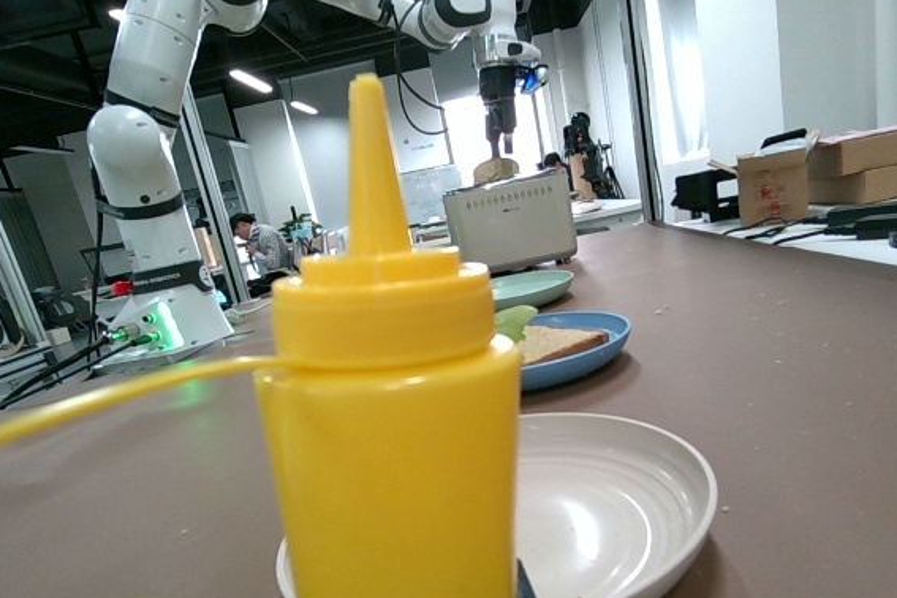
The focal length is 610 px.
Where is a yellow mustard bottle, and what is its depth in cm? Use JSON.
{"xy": [393, 421], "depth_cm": 8.6}
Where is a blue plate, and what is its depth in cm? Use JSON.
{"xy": [565, 369], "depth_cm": 48.8}
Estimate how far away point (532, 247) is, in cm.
122.2
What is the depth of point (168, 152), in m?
1.012
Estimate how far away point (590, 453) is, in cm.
34.5
